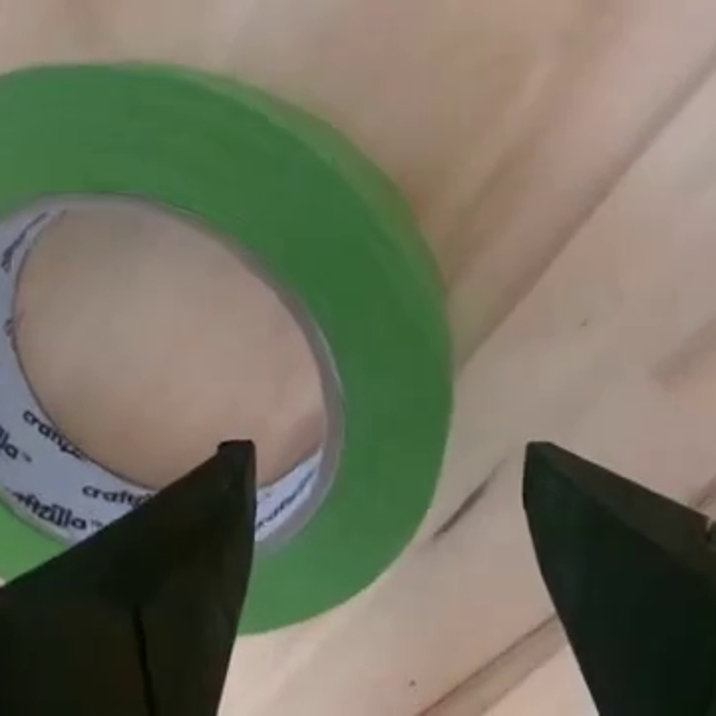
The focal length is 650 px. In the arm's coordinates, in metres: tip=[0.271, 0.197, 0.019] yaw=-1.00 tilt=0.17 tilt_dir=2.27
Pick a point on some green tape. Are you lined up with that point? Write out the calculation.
Green tape: at (166, 136)
Going straight down, the gripper lands at: (401, 447)
Gap right in the image ≈ -0.040 m
Gap up in the image ≈ 0.055 m
Image right, in the arm's axes = (cos(yaw), sin(yaw)) = (cos(-1.00), sin(-1.00)) = (0.540, -0.841)
Image up, in the arm's axes = (-sin(yaw), cos(yaw)) = (0.841, 0.540)
Move = gap right × image right + gap up × image up = -0.040 × (0.540, -0.841) + 0.055 × (0.841, 0.540) = (0.025, 0.063) m
New position = tip + move = (0.271, 0.197) + (0.025, 0.063) = (0.296, 0.260) m
Distance to move = √(0.025² + 0.063²) = 0.068 m
Lined up (within 0.02 m)? 0.068 ≥ 0.02, so no
